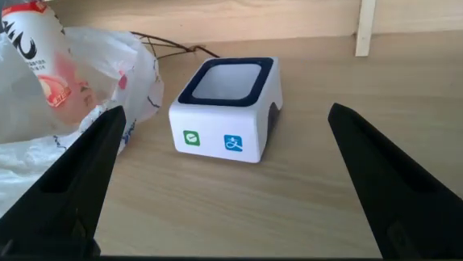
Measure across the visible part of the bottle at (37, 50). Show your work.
Actual size ≈ 6.3 cm
Opposite edges: (23, 59), (64, 34)
Size in pixels = √((64 - 23)² + (59 - 34)²) = 48 px
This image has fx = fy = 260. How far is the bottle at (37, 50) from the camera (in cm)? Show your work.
Depth = focal length × actual size / size in pixels = 260 × 6.3 / 48 = 34.1 cm
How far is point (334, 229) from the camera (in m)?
0.201
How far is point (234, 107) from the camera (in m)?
0.254
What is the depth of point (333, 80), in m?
0.377
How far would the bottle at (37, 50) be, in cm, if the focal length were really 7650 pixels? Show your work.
Depth = focal length × actual size / size in pixels = 7650 × 6.3 / 48 = 1004.1 cm
